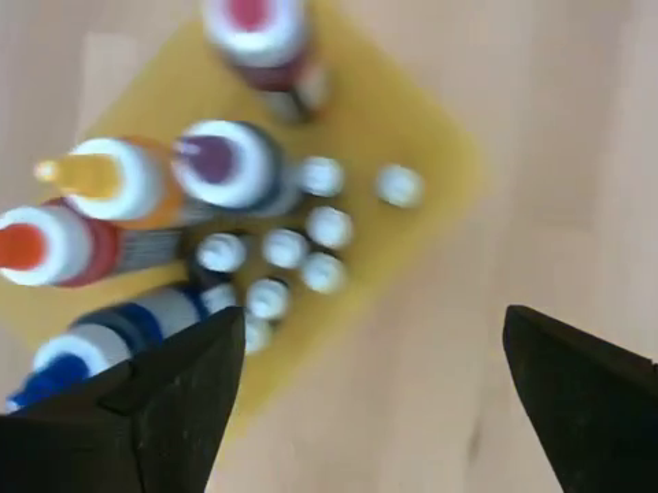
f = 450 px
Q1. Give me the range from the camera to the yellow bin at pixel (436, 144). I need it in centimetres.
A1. 22.6 cm.

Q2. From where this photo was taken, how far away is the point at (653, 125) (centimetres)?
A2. 21.8 cm.

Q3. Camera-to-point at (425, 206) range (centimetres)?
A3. 22.9 cm.

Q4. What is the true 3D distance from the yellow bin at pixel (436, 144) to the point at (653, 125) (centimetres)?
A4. 10.8 cm.

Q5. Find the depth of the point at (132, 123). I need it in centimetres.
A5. 23.8 cm.

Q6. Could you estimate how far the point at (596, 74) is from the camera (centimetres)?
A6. 21.8 cm.

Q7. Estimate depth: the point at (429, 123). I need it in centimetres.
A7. 22.6 cm.

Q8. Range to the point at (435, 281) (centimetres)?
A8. 23.1 cm.

